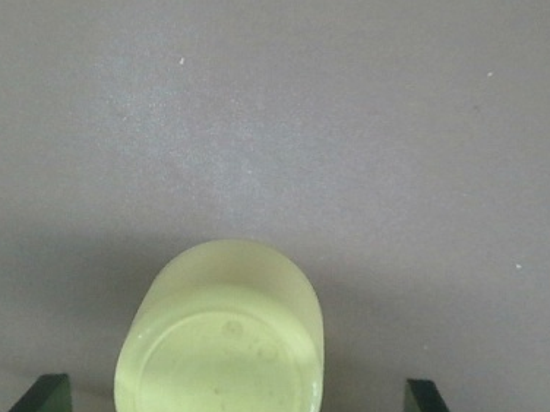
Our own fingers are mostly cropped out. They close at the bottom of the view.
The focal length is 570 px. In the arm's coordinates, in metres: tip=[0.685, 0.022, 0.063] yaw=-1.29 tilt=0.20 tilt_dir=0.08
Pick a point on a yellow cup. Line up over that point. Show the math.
Yellow cup: at (220, 383)
Spot straight below the gripper: (242, 393)
Error right in the picture ≈ -0.005 m
Error up in the picture ≈ 0.007 m
Picture right, in the arm's axes = (cos(yaw), sin(yaw)) = (cos(-1.29), sin(-1.29)) = (0.277, -0.961)
Picture up, in the arm's axes = (-sin(yaw), cos(yaw)) = (0.961, 0.277)
Move = error right × picture right + error up × picture up = -0.005 × (0.277, -0.961) + 0.007 × (0.961, 0.277) = (0.005, 0.007) m
Target = tip + move = (0.685, 0.022) + (0.005, 0.007) = (0.690, 0.029) m
Distance to move = √(0.005² + 0.007²) = 0.009 m
Lined up to begin with (within 0.02 m)? 0.009 < 0.02, so yes
